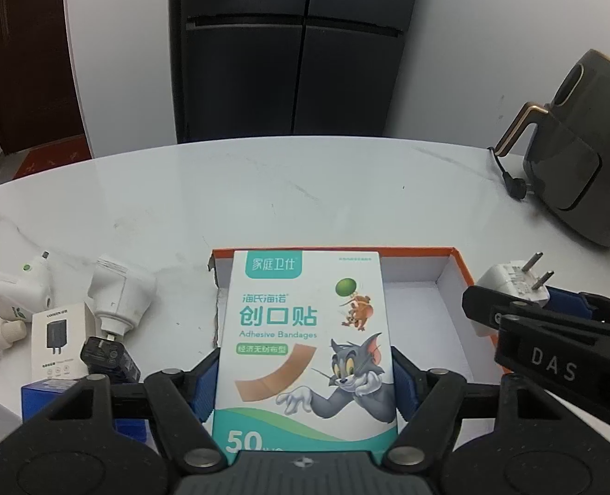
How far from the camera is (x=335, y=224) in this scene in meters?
0.399

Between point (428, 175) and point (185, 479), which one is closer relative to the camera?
point (185, 479)

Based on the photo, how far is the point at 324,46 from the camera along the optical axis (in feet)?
3.635

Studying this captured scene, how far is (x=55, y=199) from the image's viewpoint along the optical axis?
0.388 meters

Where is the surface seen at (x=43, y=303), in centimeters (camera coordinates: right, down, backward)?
(-24.0, 4.5, -25.0)

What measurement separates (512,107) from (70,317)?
3.555ft

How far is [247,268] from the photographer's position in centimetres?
15.4

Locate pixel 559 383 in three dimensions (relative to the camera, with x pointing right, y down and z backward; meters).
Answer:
(0.088, 0.044, -0.089)

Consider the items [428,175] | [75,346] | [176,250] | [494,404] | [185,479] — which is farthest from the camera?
[428,175]

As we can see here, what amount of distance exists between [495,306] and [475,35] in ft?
3.627

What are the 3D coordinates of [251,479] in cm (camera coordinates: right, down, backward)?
(-1.0, 4.1, -5.1)

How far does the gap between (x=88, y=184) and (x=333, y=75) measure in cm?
105.0

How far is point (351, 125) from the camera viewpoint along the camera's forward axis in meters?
1.392

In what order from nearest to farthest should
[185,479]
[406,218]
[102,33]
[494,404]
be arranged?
[185,479] < [494,404] < [406,218] < [102,33]

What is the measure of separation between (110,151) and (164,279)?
1099 millimetres

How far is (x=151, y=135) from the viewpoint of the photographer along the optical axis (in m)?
1.158

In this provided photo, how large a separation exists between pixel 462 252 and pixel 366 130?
1.154m

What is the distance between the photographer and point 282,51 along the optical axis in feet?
3.578

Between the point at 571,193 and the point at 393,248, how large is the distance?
372 mm

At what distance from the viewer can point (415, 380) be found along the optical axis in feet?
0.348

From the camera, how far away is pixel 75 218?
0.366 metres

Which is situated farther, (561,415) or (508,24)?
(508,24)
